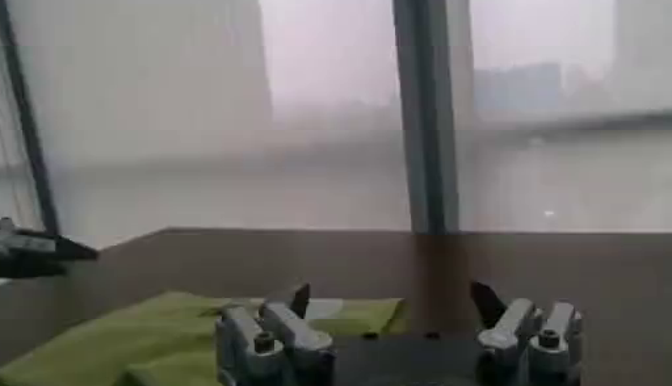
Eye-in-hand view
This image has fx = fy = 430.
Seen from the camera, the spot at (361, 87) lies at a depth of 0.71 metres.
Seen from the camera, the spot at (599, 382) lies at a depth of 0.28 metres.
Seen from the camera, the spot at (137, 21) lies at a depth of 0.88 metres.
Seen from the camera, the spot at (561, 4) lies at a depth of 0.58 metres.
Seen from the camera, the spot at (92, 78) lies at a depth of 0.95 metres.
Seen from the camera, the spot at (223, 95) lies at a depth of 0.83 metres.
